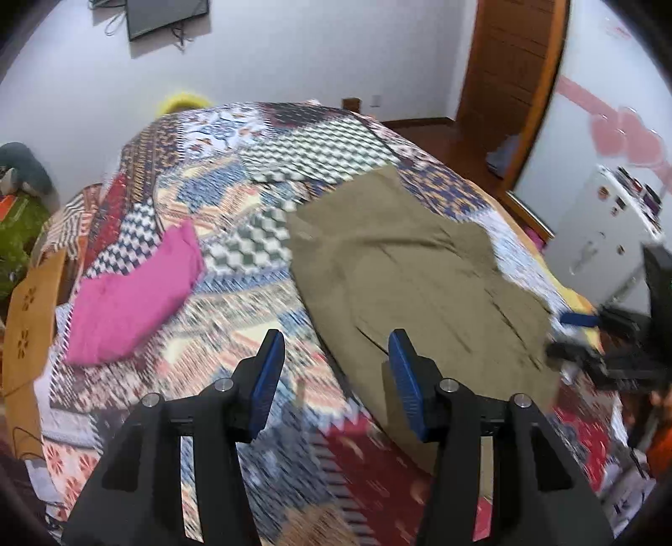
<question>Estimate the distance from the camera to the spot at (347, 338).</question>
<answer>~180 mm.</answer>
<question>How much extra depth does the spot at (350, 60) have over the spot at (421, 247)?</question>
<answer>~971 mm.</answer>
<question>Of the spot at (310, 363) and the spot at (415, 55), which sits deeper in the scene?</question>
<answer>The spot at (415, 55).</answer>
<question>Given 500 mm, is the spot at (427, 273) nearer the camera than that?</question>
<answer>Yep.</answer>
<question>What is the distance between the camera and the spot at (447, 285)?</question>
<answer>~204 mm.</answer>
